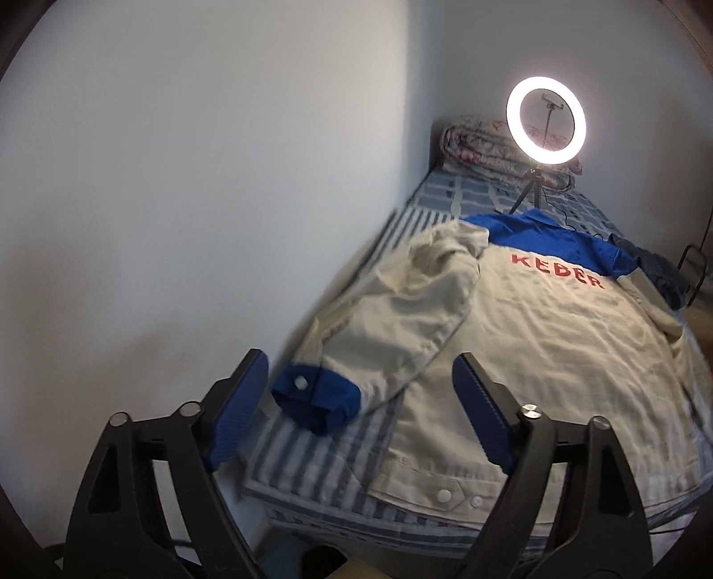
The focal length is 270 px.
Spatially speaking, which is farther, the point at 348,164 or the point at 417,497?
the point at 348,164

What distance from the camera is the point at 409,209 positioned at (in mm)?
785

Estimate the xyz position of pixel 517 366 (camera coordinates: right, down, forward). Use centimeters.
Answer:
(22.1, 11.5, 31.4)

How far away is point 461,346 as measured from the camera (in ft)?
1.138

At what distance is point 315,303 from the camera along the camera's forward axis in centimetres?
43.9

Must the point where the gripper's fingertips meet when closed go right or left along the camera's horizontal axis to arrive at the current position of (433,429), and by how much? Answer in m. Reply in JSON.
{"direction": "right", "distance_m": 0.083}

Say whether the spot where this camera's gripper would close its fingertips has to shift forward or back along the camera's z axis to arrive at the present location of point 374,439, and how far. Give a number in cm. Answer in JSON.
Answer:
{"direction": "forward", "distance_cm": 12.2}

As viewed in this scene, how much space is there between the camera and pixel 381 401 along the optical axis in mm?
290

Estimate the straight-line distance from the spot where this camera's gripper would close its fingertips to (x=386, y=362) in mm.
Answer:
214

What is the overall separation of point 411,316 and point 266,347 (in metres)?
0.210

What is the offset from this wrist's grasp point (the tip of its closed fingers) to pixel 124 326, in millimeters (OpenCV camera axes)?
(-161, -4, 8)

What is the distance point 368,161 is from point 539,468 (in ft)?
1.845

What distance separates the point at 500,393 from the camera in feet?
0.258

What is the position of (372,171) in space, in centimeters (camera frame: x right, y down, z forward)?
(3.6, -23.9, 55.3)

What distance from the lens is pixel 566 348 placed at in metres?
0.335

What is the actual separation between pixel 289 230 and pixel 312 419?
22.5cm

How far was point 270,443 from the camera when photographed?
243 millimetres

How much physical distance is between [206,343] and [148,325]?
0.072m

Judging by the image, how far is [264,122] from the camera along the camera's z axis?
0.230 meters

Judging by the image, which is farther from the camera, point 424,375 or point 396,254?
point 396,254

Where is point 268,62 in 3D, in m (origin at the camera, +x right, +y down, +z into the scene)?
(-0.087, -0.221, 0.198)

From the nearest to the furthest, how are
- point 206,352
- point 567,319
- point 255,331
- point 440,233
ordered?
point 206,352, point 255,331, point 567,319, point 440,233

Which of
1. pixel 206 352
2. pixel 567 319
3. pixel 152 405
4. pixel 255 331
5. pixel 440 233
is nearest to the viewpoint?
pixel 152 405

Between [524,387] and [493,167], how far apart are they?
1.180 meters

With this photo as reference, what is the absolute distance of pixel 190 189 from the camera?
17.5 cm

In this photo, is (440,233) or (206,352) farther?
(440,233)
